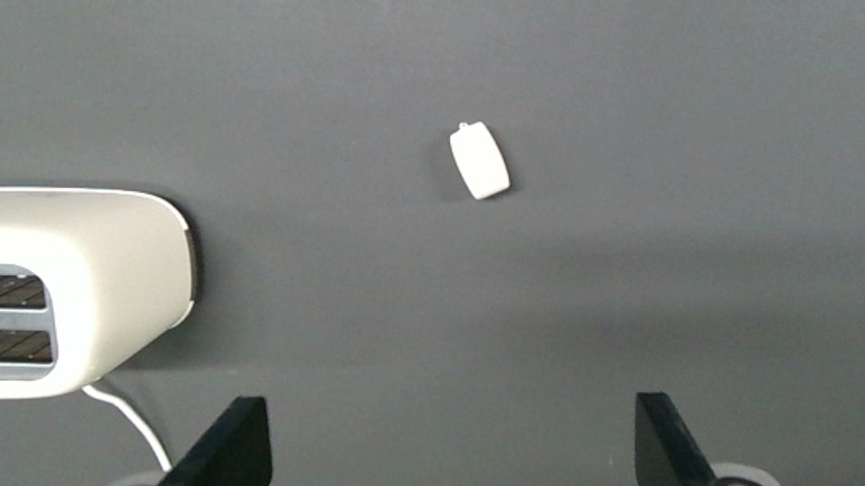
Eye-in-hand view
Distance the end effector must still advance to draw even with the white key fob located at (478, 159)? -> 0.402 m
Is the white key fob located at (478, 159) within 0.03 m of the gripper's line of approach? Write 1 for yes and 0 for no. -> 0
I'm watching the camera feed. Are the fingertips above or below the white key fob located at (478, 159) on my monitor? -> below
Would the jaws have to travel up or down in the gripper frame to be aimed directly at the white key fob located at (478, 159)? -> up
